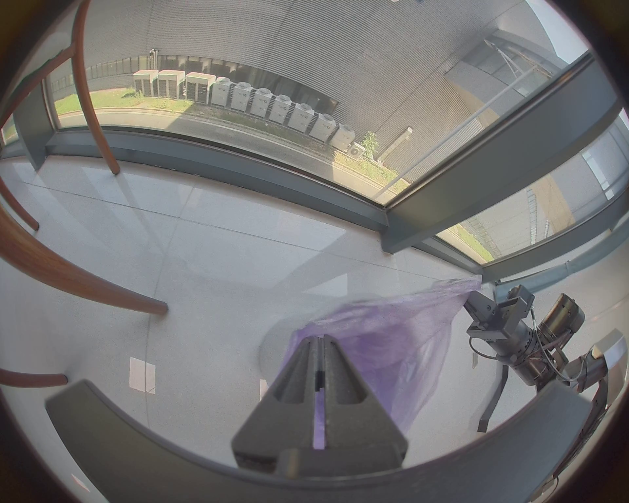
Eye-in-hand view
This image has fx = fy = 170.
(1) point (185, 284) further than 20 centimetres from cam
Solution: yes
(2) Depth reading at point (385, 286)? Say it as you would aloud.
Solution: fifty-six centimetres
(3) Point (315, 111) and point (389, 229): which one is nearer to the camera?
Solution: point (315, 111)
(4) Need depth of point (370, 179) from the camera. Say it as you would aloud.
Solution: fifty-two centimetres
(5) Distance of point (185, 130) from the lens? Say it as you would aloud.
Solution: thirty-four centimetres
